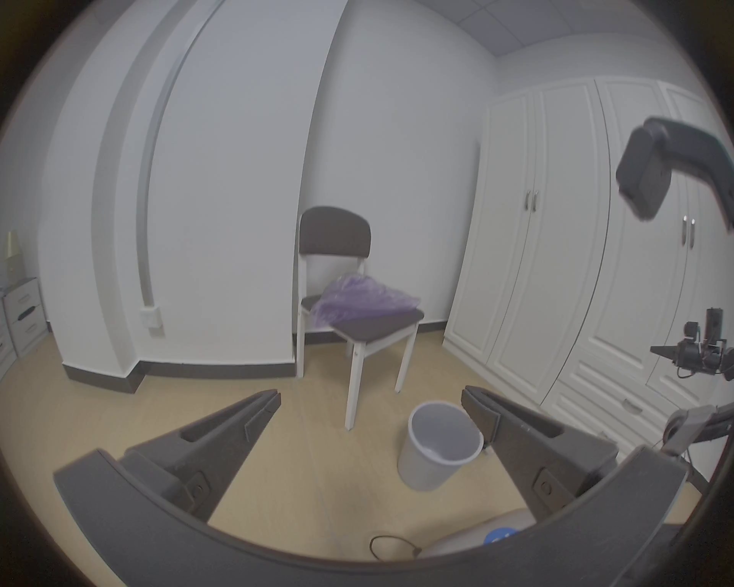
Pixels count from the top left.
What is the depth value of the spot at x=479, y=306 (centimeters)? 113.3 cm
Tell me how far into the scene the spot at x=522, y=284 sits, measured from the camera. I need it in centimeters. 87.4 cm
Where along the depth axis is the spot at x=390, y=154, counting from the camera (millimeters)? 1019 mm
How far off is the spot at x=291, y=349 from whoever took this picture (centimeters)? 87.4 cm
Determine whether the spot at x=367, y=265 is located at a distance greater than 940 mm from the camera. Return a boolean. true
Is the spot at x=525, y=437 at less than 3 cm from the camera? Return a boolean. false
